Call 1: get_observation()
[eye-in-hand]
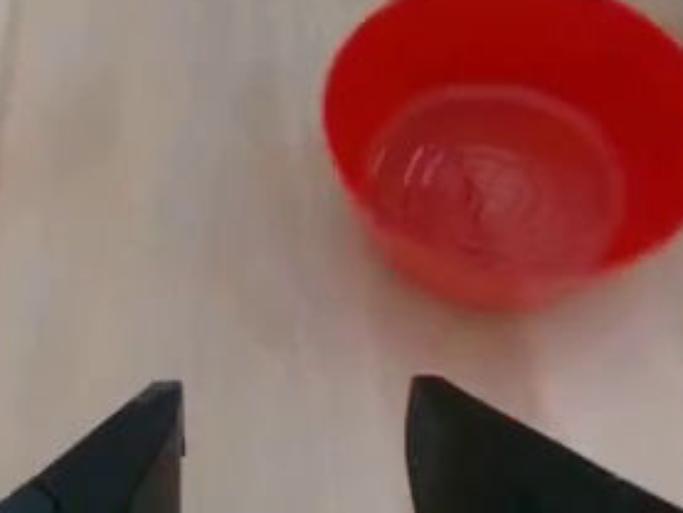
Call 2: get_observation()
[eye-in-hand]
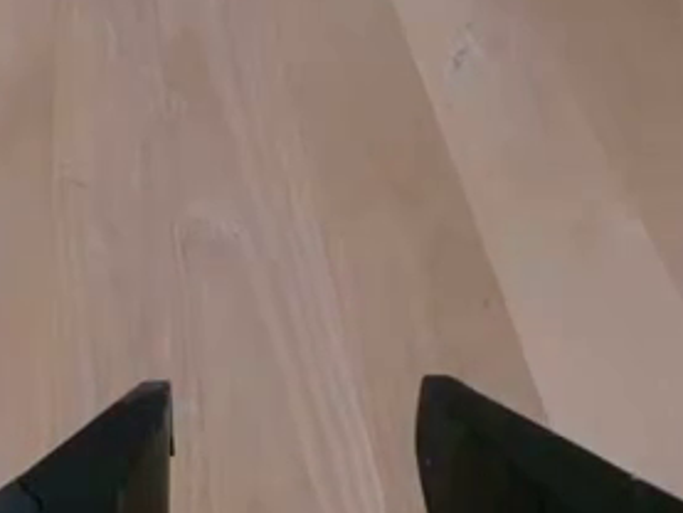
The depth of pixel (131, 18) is 334 millimeters.
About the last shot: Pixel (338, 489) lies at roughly 217 millimeters from the camera.
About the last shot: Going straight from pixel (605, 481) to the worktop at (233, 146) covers 229 millimeters.
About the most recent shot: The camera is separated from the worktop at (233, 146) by 289 millimeters.
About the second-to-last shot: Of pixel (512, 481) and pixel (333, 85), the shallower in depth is pixel (512, 481).
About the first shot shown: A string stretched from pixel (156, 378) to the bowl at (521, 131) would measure 157 millimeters.
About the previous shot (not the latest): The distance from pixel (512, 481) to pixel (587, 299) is 212 millimeters.
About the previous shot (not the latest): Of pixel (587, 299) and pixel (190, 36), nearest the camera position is pixel (587, 299).
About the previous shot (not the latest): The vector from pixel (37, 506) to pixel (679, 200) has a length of 233 millimeters.
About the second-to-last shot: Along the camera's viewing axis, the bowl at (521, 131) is 302 millimeters out.
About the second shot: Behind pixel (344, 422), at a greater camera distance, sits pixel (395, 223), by 37 millimeters.
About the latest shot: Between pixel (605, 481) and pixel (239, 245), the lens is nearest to pixel (605, 481).
